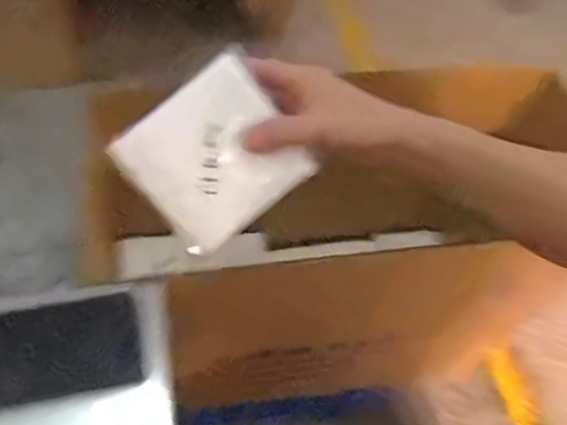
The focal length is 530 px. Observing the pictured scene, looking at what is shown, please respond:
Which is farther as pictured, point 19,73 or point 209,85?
point 19,73

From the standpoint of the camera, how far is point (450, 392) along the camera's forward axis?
3.932ft

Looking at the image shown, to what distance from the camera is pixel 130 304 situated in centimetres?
42.9

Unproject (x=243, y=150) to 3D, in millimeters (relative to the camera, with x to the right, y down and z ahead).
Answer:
(-32, -49, 412)

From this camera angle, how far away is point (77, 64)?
1.47m

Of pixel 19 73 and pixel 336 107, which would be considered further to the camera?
pixel 19 73

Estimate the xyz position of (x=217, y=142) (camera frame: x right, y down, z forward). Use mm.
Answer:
(-53, -56, 409)

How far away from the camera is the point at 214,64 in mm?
396

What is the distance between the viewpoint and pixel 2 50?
1.41 m

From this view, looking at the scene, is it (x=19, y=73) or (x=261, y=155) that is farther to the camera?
(x=19, y=73)

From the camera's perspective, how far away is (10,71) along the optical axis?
1445 mm

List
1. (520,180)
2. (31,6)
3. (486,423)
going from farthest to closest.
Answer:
(31,6) → (486,423) → (520,180)

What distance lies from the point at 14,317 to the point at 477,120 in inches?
27.02

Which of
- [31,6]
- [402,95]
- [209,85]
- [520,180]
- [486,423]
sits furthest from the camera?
[31,6]

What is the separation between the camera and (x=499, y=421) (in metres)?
1.23

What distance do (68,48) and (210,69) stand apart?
1.23 meters

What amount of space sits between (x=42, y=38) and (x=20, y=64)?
0.11m

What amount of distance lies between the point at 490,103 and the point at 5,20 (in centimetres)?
125.3

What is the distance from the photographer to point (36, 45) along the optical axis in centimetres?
142.3

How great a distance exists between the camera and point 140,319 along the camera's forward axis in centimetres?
43.2

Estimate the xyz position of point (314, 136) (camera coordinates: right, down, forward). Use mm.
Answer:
(23, -59, 415)

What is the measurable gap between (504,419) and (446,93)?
0.81 metres

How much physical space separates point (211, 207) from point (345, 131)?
121mm
